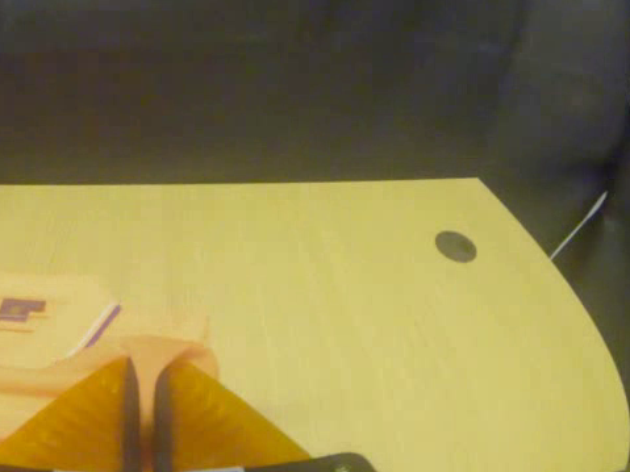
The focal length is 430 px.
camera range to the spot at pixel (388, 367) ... 33 centimeters.
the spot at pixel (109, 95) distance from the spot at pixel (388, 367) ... 40 centimeters.
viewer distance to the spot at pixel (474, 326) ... 38 centimeters.
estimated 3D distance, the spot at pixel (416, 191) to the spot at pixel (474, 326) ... 25 centimeters.
